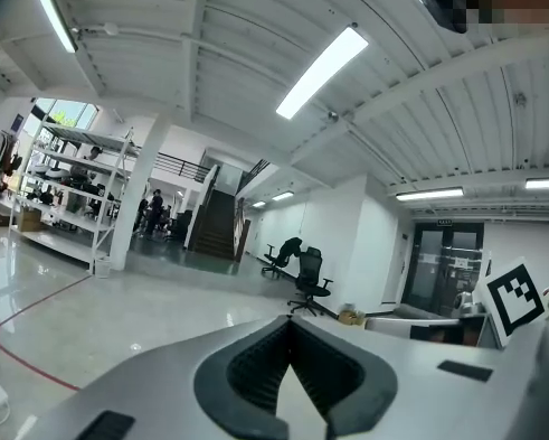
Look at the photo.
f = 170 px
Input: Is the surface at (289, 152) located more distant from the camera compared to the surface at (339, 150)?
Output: yes
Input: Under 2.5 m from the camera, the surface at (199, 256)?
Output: no
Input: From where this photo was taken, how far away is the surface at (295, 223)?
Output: ~4.66 m
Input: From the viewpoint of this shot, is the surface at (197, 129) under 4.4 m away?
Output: yes
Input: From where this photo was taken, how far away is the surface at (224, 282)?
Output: ~2.78 m
